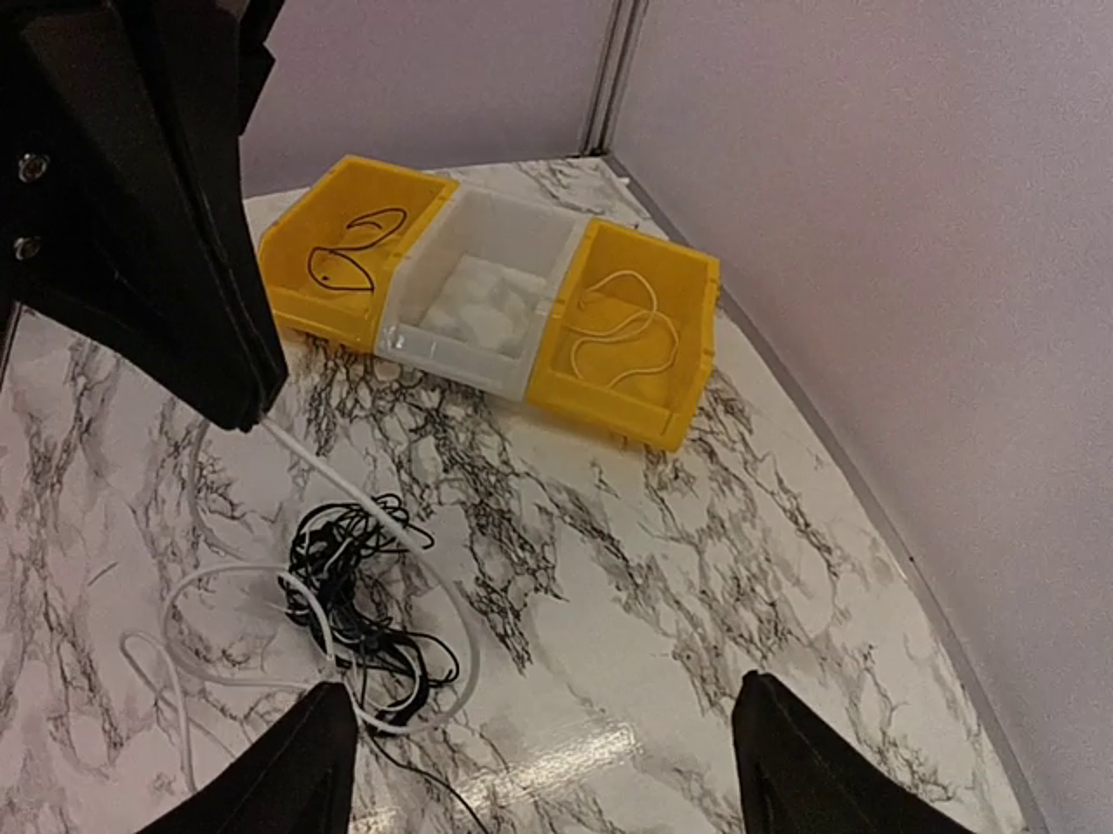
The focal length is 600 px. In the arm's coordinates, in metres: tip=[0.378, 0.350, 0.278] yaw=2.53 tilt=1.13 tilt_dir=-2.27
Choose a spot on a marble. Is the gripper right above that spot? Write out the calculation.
Marble: at (632, 577)
Where the gripper would land: (466, 786)
Gap right in the picture ≈ 0.107 m
Gap up in the picture ≈ 0.140 m
Picture right, in the arm's axes = (cos(yaw), sin(yaw)) = (cos(2.53), sin(2.53)) = (-0.819, 0.574)
Picture up, in the arm's axes = (-sin(yaw), cos(yaw)) = (-0.574, -0.819)
Move = gap right × picture right + gap up × picture up = 0.107 × (-0.819, 0.574) + 0.140 × (-0.574, -0.819) = (-0.168, -0.053) m
New position = tip + move = (0.378, 0.350) + (-0.168, -0.053) = (0.210, 0.297) m
Length of the move = √((-0.168)² + (-0.053)²) = 0.176 m
Lined up (within 0.02 m)? 0.176 ≥ 0.02, so no
